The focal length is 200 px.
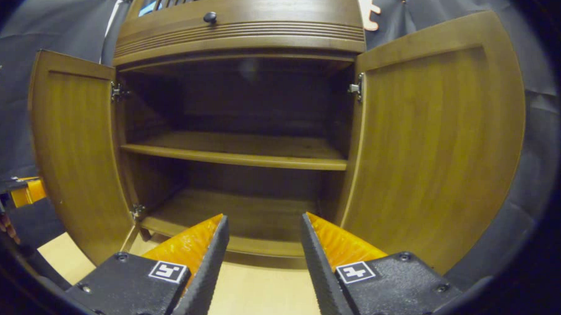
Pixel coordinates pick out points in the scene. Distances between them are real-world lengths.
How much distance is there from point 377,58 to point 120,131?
57.2 cm

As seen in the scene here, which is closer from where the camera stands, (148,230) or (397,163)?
(397,163)

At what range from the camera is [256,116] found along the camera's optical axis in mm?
635

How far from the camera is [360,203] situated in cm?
31.8

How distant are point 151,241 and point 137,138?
0.410 metres

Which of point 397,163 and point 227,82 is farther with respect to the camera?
point 227,82

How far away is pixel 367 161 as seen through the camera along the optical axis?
11.89 inches

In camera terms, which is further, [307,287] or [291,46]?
[307,287]

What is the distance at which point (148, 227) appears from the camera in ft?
1.561

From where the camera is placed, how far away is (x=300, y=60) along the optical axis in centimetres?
33.3

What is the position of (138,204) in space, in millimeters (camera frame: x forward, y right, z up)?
(480, -425, -176)

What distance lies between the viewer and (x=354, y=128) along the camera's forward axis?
34.4 cm

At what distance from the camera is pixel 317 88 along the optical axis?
0.597m

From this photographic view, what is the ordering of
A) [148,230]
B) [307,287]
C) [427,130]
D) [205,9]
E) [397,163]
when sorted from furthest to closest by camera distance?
[148,230]
[307,287]
[205,9]
[397,163]
[427,130]

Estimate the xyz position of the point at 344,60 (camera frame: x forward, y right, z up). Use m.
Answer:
(0.299, 0.117, 0.191)

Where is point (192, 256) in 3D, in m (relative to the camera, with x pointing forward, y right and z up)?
(0.091, -0.047, -0.065)

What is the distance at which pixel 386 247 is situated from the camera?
0.727ft

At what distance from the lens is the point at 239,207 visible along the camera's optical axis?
670 mm

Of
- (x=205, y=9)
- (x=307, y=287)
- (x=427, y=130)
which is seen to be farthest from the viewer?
(x=307, y=287)

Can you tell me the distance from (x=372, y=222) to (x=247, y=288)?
411mm

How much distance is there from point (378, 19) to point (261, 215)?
47.94 inches

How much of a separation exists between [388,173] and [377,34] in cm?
97.7

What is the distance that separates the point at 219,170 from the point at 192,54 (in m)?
0.521
